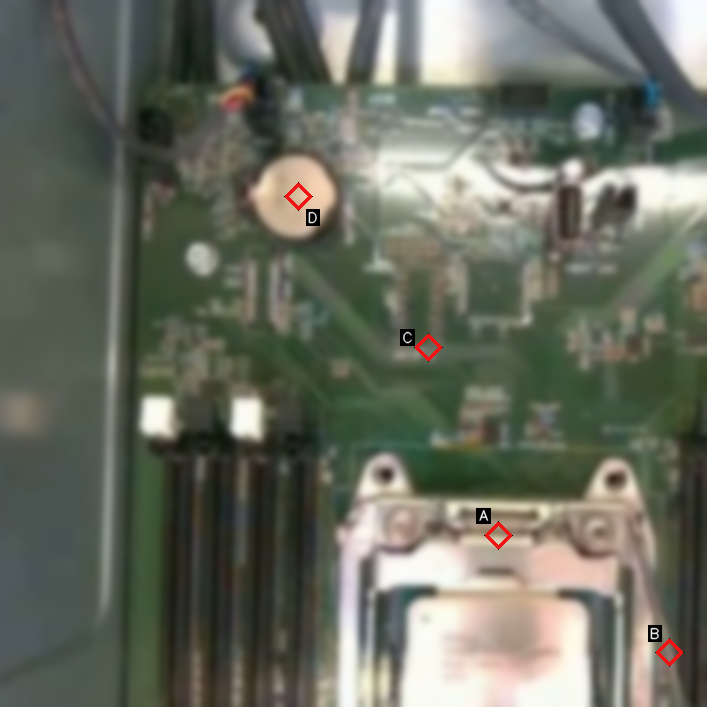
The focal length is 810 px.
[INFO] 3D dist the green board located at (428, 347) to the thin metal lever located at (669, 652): 9 centimetres
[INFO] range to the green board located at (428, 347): 20 centimetres
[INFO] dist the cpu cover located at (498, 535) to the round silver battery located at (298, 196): 9 centimetres
